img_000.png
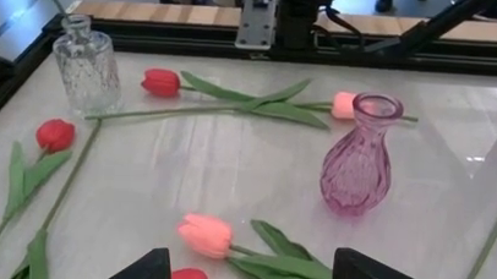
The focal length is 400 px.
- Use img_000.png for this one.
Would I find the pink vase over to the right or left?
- Right
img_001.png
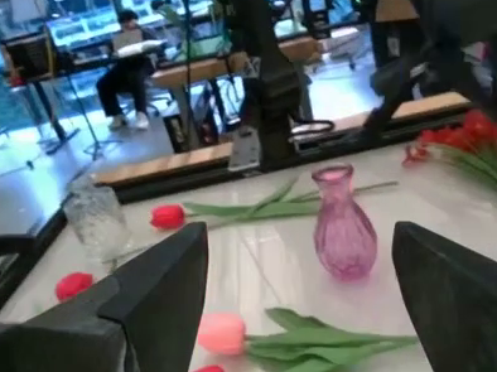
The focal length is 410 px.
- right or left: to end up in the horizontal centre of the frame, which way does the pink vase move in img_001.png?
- Left
